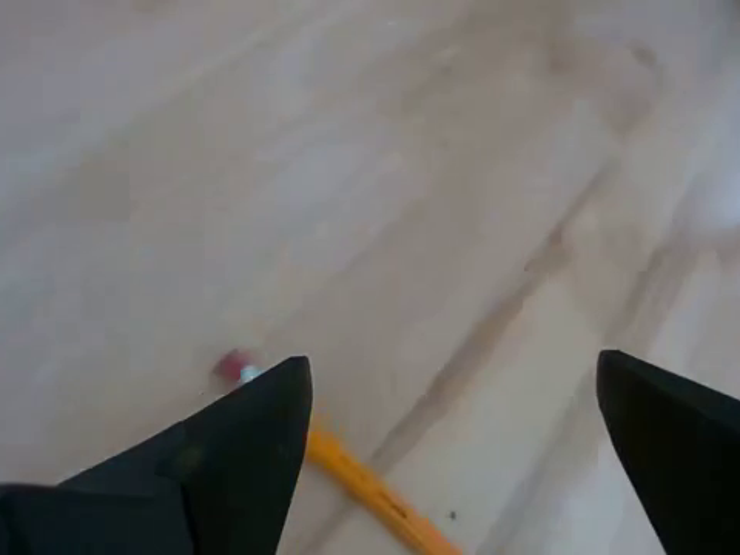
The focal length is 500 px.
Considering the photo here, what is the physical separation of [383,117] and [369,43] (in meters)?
0.029

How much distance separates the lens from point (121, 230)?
0.128 metres

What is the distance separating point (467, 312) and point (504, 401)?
33 mm

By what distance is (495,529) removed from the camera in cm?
15.4

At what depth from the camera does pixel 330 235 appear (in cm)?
15.4

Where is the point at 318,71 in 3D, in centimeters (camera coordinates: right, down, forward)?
(-1.7, -6.8, 16.7)

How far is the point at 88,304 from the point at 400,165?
103mm

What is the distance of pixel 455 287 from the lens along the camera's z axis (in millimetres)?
171

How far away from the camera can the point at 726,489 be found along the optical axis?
0.065m

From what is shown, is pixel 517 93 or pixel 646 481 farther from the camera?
pixel 517 93

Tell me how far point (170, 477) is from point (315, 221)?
0.102 meters

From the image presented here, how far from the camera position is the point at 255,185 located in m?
0.147

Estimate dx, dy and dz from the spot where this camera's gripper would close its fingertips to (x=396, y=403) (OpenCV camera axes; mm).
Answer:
(-10, 18, 42)

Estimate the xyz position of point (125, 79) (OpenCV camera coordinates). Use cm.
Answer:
(-6.5, -5.3, 13.8)

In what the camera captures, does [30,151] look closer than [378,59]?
Yes

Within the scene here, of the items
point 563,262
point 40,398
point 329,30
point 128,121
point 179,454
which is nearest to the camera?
point 179,454

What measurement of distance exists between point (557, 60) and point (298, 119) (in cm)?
14.4

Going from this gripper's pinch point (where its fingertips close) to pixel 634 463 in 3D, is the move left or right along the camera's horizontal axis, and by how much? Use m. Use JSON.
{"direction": "right", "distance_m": 0.031}

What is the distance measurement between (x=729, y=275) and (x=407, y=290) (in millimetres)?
210

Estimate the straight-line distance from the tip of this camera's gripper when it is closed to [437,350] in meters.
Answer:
0.053

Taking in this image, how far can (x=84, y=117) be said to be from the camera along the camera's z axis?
0.131 meters

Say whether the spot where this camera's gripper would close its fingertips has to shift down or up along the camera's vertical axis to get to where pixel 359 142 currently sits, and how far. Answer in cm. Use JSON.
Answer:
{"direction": "up", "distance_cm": 6.5}

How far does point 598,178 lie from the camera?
8.86 inches

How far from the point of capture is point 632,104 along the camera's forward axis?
0.256 meters

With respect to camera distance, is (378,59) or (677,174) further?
(677,174)

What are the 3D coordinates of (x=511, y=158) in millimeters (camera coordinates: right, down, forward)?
(58, -49, 200)

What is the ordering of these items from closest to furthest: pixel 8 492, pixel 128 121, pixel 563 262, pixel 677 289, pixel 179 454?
1. pixel 8 492
2. pixel 179 454
3. pixel 128 121
4. pixel 563 262
5. pixel 677 289
